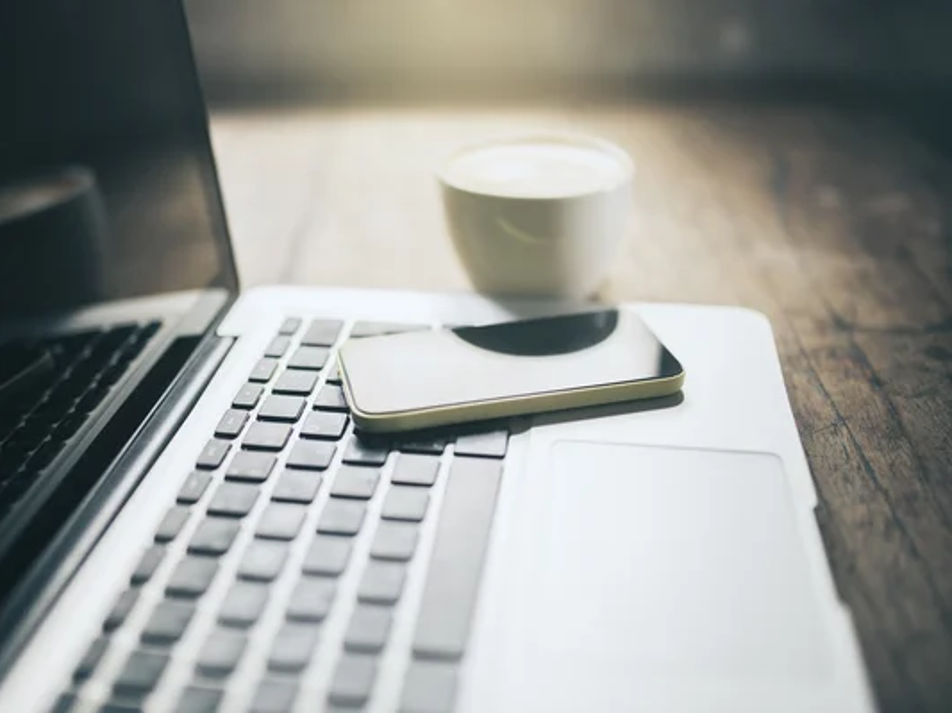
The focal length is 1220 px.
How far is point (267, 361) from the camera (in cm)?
48.1
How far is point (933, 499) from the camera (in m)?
0.432
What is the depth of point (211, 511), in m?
0.406
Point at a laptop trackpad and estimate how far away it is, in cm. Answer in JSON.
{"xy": [672, 570], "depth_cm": 38.1}
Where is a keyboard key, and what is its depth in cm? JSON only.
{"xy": [458, 558], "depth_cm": 38.5}
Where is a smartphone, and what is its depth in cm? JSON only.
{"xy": [504, 369], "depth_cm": 46.1}
